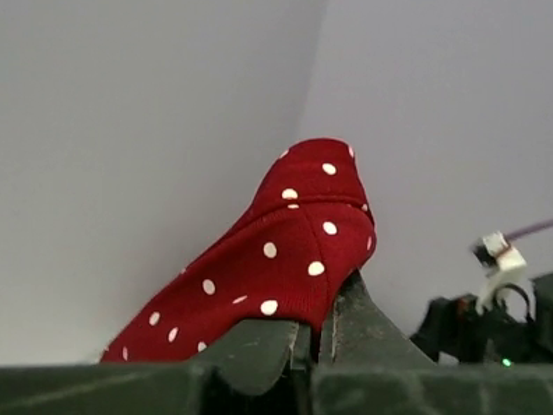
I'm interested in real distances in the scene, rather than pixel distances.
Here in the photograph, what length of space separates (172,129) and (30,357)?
0.33 meters

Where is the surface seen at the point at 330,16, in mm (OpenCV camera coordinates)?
(82, -288, 816)

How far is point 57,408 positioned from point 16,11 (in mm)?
507

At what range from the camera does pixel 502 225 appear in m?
0.79

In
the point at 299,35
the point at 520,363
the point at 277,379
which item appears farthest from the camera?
the point at 299,35

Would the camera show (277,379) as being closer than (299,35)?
Yes

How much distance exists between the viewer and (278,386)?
63 millimetres

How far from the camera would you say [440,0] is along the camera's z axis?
0.73m

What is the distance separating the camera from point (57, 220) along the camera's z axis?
0.62 meters

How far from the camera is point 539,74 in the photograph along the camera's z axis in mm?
694

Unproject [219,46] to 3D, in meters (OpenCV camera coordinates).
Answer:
(-0.067, -0.195, 0.675)

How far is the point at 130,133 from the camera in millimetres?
637

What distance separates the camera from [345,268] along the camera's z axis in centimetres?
12.3

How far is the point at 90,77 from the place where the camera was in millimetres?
553

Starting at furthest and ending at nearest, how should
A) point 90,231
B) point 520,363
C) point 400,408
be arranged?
point 90,231
point 520,363
point 400,408

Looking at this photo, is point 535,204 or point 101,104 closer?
point 101,104

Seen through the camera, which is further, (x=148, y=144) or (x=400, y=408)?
(x=148, y=144)

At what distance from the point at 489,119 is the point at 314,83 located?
11.12 inches

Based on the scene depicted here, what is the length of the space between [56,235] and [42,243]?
1.6 cm

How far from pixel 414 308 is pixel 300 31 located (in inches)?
19.46

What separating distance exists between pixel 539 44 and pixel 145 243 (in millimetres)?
591

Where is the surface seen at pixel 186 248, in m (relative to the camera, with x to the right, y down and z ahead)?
(-0.133, 0.061, 0.847)

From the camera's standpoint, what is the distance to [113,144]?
0.62 m
